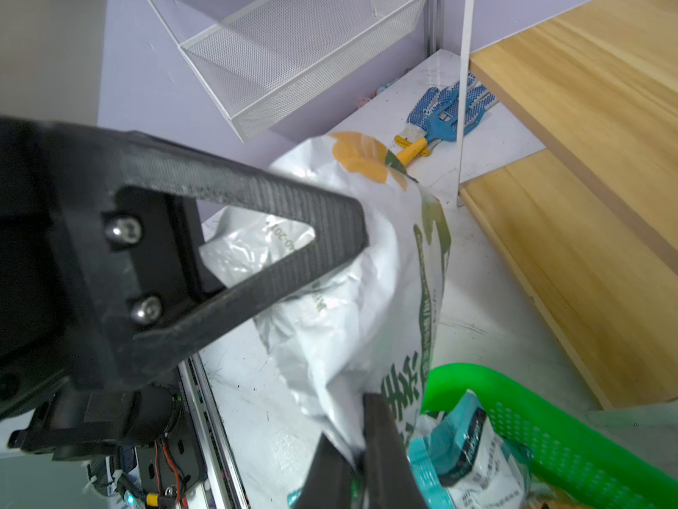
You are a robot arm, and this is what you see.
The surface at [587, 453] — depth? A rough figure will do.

about 20 cm

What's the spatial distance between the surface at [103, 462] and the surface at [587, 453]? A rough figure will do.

about 53 cm

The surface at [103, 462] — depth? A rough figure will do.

about 39 cm

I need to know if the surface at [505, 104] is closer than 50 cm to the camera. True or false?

true

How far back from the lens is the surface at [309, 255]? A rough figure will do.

about 8 cm

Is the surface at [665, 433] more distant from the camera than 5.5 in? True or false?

true

